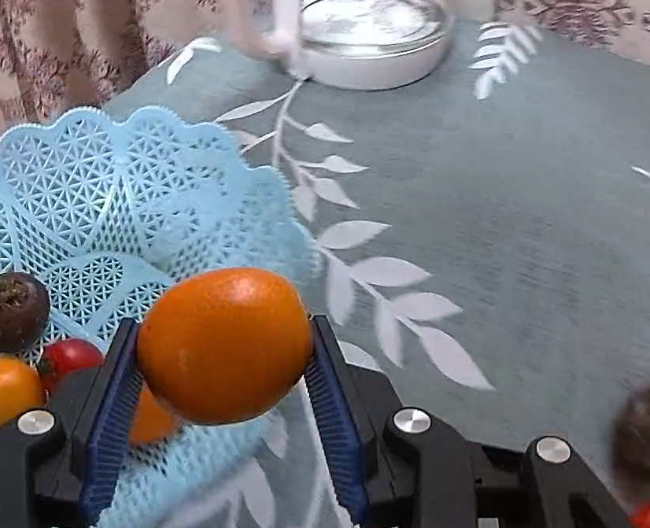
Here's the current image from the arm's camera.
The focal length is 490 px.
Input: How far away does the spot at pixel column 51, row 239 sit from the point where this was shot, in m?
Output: roughly 0.24 m
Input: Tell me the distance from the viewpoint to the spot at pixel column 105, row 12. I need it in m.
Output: roughly 0.58 m
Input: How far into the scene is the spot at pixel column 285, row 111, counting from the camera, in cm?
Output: roughly 33 cm
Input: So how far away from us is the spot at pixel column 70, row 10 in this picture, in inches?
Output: roughly 25 in
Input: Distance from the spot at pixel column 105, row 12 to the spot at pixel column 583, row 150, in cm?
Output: roughly 63 cm
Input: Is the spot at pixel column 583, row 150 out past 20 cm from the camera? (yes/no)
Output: yes
